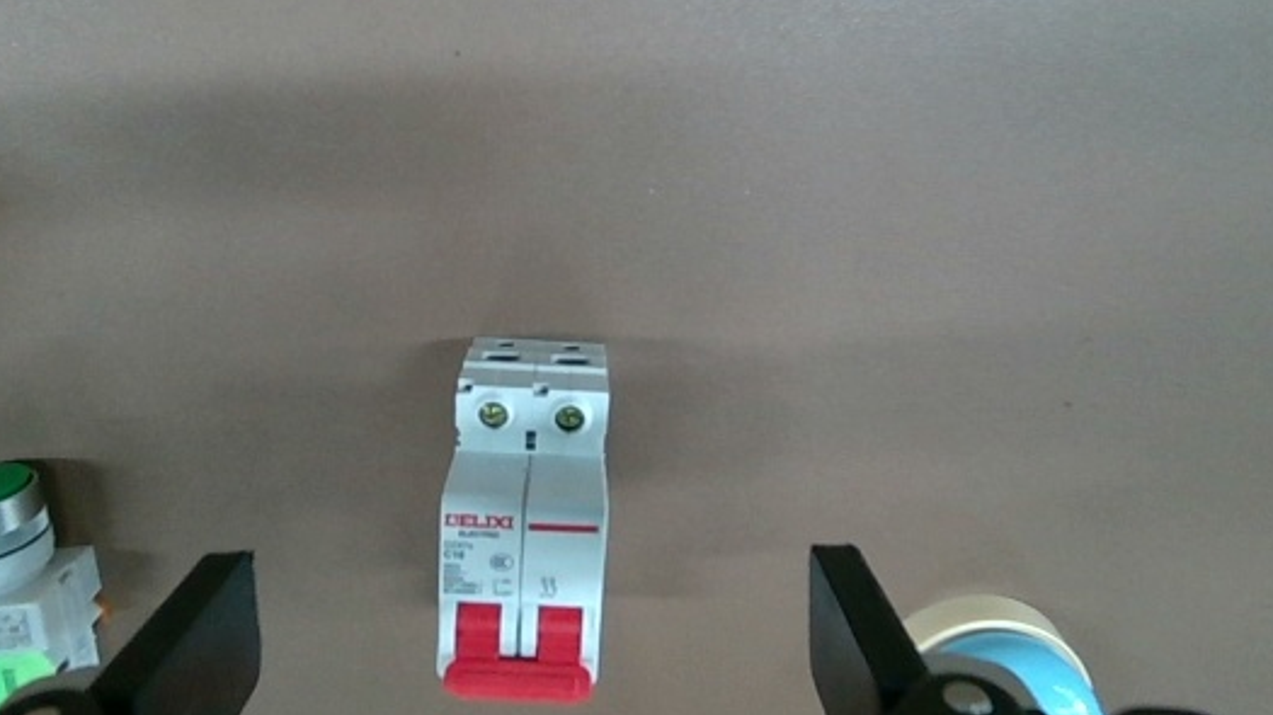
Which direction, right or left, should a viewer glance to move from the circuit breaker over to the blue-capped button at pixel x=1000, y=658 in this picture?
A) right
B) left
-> A
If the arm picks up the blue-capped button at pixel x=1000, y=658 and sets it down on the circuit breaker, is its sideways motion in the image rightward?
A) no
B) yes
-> A
